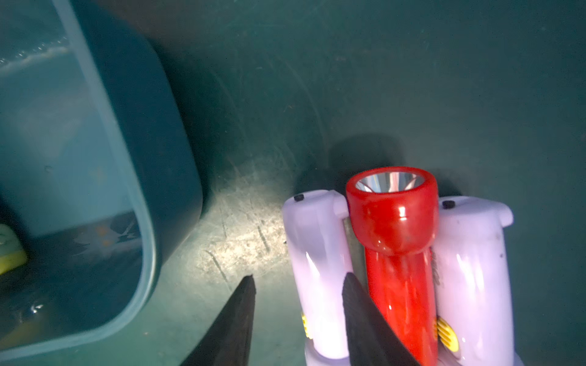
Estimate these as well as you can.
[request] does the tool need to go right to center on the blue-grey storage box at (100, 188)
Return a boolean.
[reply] False
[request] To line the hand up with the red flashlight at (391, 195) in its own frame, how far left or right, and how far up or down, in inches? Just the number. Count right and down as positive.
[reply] (1.9, -1.3)
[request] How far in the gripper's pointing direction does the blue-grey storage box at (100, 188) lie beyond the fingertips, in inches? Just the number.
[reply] 2.7
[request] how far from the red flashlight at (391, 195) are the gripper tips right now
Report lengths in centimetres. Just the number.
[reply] 6.4
